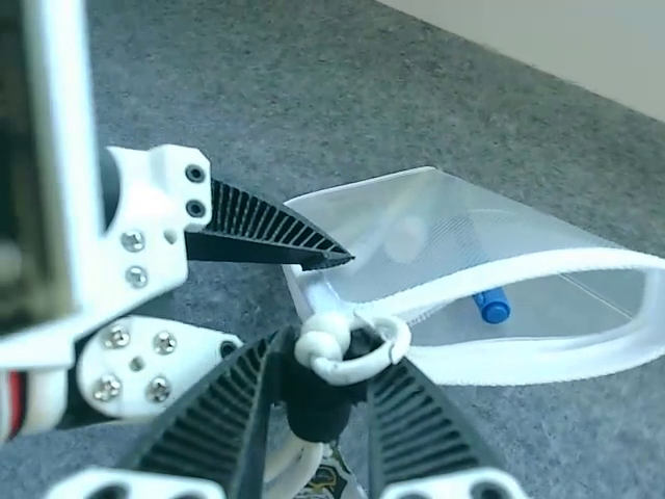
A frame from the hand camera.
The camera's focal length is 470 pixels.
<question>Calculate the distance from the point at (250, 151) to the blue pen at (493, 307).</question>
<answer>approx. 21.3cm</answer>
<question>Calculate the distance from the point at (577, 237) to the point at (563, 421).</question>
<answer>approx. 13.2cm</answer>
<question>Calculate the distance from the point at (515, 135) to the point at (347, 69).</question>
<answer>approx. 16.1cm</answer>
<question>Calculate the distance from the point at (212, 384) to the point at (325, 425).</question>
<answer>approx. 3.7cm</answer>
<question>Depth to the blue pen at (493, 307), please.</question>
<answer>approx. 26.5cm</answer>
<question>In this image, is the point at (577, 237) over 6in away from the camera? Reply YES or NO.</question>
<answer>YES</answer>
